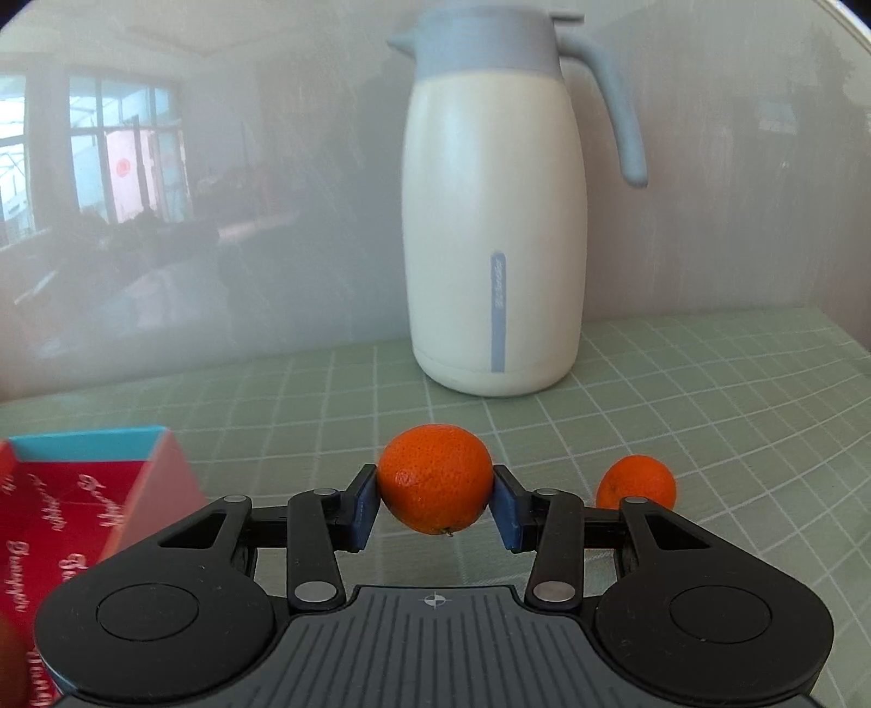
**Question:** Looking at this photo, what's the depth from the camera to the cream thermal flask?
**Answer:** I'd say 21.1 cm.

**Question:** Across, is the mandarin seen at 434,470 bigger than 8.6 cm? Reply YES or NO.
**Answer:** NO

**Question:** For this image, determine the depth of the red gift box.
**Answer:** Depth: 18.6 cm.

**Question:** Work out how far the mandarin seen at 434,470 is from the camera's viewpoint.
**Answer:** It's roughly 11.9 cm from the lens.

